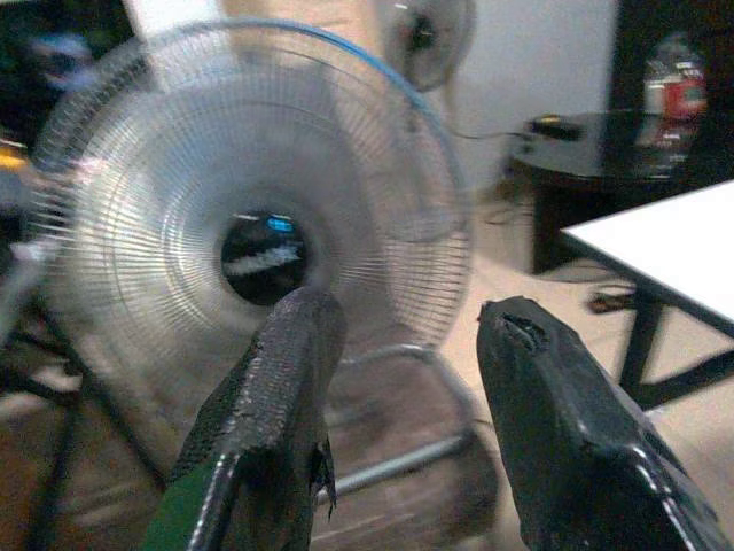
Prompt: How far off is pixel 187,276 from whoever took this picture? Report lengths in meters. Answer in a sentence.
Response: The distance from the camera to pixel 187,276 is 0.401m.

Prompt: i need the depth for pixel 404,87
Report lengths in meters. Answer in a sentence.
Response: Relative to the camera, pixel 404,87 sits at a depth of 0.406m.

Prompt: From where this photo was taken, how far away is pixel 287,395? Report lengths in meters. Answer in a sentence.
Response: Pixel 287,395 is at a depth of 0.063m.

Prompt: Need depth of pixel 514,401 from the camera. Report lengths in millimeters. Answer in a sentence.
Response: The distance between the lens and pixel 514,401 is 79mm.

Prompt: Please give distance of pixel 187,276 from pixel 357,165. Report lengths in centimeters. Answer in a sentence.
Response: The real-world distance between pixel 187,276 and pixel 357,165 is approximately 17.7cm.

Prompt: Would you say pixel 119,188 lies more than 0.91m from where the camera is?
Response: Nope

